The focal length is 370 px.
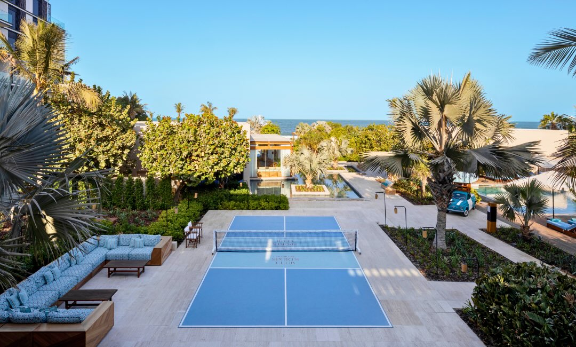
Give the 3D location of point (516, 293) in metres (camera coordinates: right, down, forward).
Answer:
(4.38, 2.30, 7.17)

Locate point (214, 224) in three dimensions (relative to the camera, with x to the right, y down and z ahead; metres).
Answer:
(-3.39, 2.36, 17.31)

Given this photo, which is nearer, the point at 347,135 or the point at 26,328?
the point at 26,328

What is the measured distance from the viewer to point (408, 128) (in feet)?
42.7

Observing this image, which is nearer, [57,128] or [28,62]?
[57,128]

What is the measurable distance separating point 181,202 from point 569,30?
17.1m

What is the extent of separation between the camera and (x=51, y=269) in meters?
9.77

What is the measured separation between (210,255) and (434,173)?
8273mm

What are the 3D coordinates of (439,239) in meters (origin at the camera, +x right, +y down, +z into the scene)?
(5.46, 2.39, 13.46)

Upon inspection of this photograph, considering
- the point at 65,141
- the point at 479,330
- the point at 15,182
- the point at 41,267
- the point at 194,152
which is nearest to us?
the point at 15,182

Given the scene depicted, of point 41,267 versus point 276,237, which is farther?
point 276,237

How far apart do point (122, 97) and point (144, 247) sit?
41.2 m

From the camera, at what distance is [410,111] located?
13.2m

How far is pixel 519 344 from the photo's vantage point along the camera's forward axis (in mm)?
6789

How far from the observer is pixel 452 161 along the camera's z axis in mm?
11781

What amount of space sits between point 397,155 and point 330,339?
699cm

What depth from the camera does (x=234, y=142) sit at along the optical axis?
2008 cm

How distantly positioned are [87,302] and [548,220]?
714 inches

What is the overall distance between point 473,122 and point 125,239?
1195cm

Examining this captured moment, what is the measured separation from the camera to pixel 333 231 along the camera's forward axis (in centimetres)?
1464

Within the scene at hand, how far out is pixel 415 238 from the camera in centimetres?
1491

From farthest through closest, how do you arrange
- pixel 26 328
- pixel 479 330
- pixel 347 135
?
pixel 347 135, pixel 479 330, pixel 26 328

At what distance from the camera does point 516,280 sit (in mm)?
7520
